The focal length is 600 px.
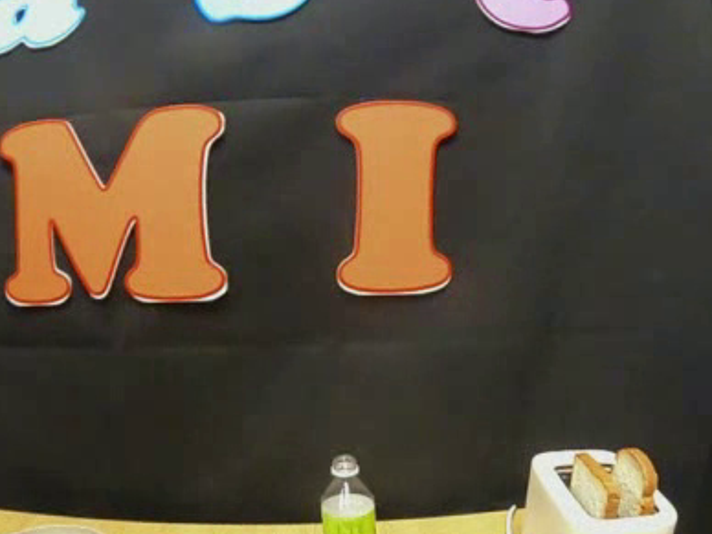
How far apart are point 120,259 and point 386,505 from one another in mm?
592

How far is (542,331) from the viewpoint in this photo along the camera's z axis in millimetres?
838

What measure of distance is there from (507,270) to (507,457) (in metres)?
0.335

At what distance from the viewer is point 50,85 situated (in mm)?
796

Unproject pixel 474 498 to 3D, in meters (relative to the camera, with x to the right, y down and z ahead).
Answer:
(0.184, 0.418, 0.853)

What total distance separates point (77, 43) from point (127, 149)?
0.236 m

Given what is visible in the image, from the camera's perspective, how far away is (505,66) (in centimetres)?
81.4

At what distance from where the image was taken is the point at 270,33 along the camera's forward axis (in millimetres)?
801

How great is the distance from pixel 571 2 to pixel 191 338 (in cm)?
83.6

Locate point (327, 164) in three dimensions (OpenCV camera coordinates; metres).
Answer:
(-0.042, -0.165, 0.816)

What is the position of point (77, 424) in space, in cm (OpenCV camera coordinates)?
(-45.5, 27.1, 83.4)

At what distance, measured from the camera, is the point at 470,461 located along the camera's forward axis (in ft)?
2.785

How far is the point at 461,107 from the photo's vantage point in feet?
2.678

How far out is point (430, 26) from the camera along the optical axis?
808mm

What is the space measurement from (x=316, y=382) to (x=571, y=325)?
39.6 centimetres

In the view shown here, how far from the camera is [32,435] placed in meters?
0.836

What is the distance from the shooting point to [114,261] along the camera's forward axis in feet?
2.674

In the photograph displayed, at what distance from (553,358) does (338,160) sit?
461 millimetres
